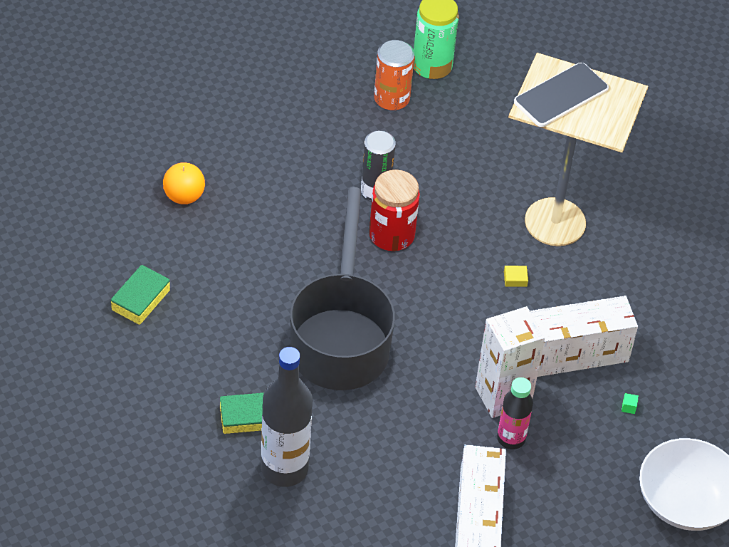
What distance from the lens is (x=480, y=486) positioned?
127.78 inches

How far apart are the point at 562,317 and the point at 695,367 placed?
256 millimetres

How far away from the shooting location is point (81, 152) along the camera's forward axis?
3717mm

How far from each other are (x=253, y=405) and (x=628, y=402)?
0.610 m

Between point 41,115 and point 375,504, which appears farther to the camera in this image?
point 41,115

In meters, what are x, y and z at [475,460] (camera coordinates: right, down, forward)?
(0.173, 0.292, 3.275)

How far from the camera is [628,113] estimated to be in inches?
134.44

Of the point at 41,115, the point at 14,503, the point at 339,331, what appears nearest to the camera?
the point at 14,503

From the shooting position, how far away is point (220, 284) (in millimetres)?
3551

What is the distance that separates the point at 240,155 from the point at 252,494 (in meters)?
0.708

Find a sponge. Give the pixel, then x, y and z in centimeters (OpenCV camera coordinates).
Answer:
(140, 294), at (-37.2, 3.5, 349.2)

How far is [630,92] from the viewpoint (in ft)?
11.298

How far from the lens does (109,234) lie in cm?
360.5

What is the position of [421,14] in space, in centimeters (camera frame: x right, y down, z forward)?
(10.2, -46.5, 376.9)

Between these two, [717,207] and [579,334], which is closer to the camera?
[579,334]

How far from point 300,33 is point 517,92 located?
42.4cm

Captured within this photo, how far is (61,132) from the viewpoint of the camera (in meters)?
3.744

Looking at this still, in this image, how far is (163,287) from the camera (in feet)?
11.498

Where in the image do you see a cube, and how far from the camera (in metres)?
(629, 403), 3.418 metres
